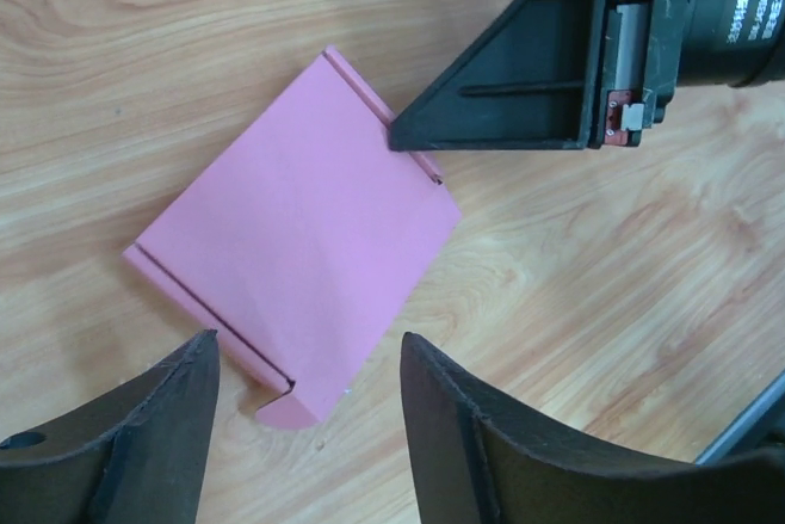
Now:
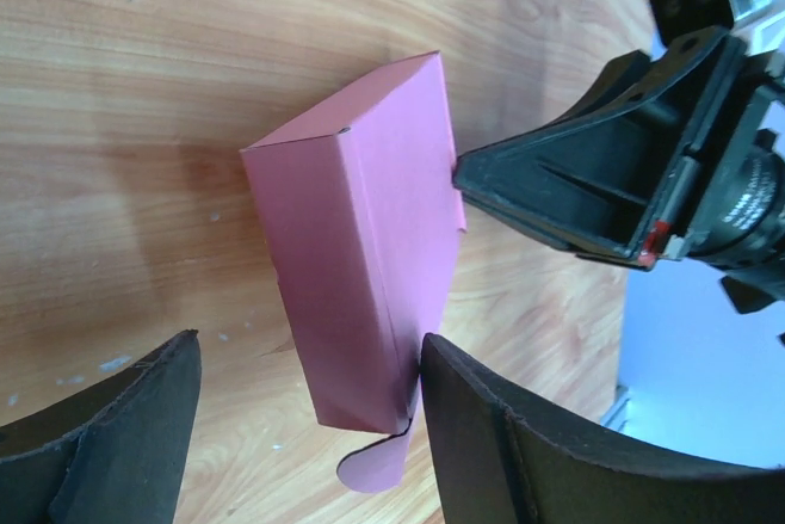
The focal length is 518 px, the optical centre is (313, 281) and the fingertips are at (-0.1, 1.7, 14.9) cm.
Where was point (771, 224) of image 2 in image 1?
out of view
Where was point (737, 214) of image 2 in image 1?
[743, 26]
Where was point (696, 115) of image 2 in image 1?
out of view
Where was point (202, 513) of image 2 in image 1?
[293, 449]
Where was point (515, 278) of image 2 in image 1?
[596, 187]
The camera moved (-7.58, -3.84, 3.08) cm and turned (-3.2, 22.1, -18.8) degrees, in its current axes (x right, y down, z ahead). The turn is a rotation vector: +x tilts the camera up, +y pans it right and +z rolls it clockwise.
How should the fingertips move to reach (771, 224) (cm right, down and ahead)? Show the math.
Match in image 1: out of view, so can't triangulate
Depth by eye ≈ 22.9 cm
Right of the camera ≈ 20.6 cm
Down from the camera ≈ -2.5 cm
Offset = (right, down, depth) - fingertips = (20.6, -2.5, 22.9) - (-0.1, 1.7, 14.9) = (20.7, -4.2, 8.0) cm
Would the fingertips close on that exact spot? no
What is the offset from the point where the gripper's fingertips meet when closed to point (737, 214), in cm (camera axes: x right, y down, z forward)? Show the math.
Match in image 1: (743, 26)
Lens distortion: small
With the camera's turn undone = (743, 26) rotated by (3.2, -22.1, 18.8) degrees = (532, 144)
Disparity in x = 532 - 737 = -205 px
Pixels from centre = 532 - 313 = 219 px
Depth = (focal length · move right - pixels from centre · move ahead) / disparity = (518 · (-7.58) - 219 · 3.08) / (-205) = (-3926.44 - 674.52) / (-205) = -4600.96 / (-205) = 22.4 cm
Right of the camera ≈ 18.7 cm
Down from the camera ≈ -3.0 cm
Offset = (right, down, depth) - fingertips = (18.7, -3.0, 22.4) - (-0.1, 1.7, 14.9) = (18.8, -4.7, 7.5) cm
Would the fingertips close on that exact spot? no
